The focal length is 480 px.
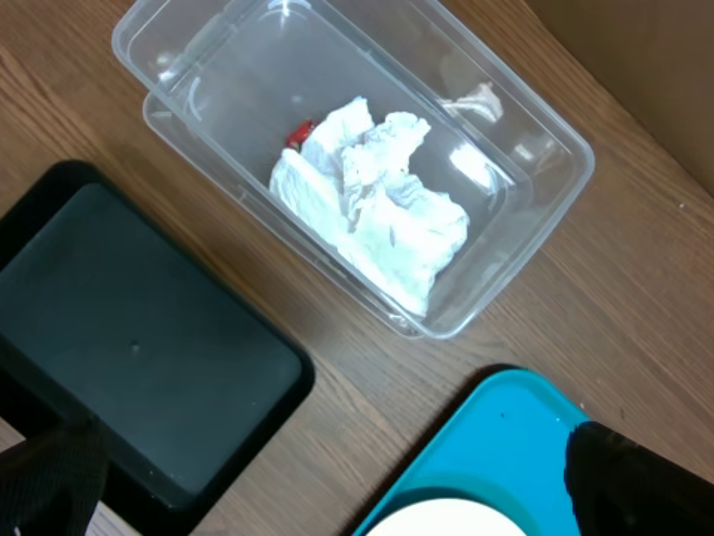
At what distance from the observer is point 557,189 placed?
36.7 centimetres

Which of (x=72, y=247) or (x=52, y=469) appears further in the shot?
(x=72, y=247)

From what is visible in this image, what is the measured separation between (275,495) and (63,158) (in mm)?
341

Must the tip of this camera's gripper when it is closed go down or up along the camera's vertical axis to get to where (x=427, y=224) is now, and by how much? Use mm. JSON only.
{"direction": "up", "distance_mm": 69}

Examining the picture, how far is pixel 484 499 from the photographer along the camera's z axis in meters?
0.434

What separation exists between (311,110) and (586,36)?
0.861 feet

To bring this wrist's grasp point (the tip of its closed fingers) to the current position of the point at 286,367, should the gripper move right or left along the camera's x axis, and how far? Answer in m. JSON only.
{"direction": "left", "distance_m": 0.057}

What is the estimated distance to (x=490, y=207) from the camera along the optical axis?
0.450 meters

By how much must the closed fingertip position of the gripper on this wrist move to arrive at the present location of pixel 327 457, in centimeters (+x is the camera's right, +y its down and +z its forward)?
(-2.1, 13.1, 32.4)

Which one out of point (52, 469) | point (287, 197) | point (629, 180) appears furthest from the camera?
point (629, 180)

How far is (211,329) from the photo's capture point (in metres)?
0.408

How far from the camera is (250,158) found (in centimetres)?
42.3

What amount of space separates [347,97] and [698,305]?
393mm

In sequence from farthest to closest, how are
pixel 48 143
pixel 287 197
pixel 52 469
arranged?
pixel 48 143 > pixel 287 197 > pixel 52 469

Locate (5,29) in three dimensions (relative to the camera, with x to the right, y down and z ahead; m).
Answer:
(-0.304, -0.207, 0.403)

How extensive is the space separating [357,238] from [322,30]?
0.210 meters

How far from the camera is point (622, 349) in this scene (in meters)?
0.465

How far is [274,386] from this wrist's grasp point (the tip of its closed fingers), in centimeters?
33.3

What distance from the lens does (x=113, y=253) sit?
15.76 inches

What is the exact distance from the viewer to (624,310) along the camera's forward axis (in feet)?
1.533

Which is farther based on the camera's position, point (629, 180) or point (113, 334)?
point (629, 180)

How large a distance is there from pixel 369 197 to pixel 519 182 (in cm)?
16.0

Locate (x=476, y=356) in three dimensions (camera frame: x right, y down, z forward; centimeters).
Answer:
(10.8, 8.1, 44.4)

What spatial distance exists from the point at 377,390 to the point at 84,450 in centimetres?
35.8

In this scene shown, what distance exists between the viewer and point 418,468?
1.395 feet

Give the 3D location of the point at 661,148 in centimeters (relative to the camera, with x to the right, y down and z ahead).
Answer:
(29.8, -11.8, 48.2)
